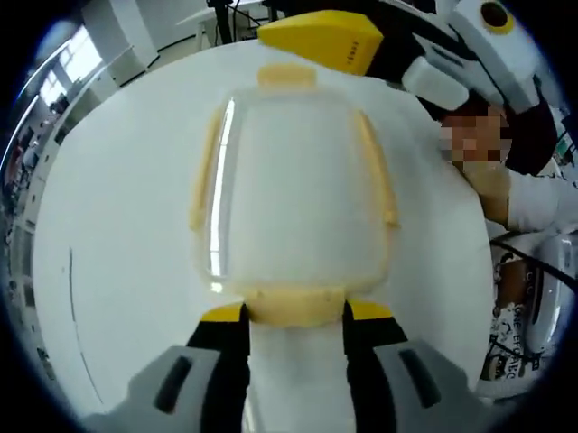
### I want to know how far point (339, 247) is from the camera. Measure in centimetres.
Approximately 13.1 cm.

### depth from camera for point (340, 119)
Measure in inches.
About 6.7 in.

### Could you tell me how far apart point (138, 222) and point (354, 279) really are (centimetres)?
~19.9 cm

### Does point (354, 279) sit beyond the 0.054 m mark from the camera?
Yes

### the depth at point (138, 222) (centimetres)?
Around 14.1 cm.

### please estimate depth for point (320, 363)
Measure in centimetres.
Point (320, 363) sits about 10.4 cm away.

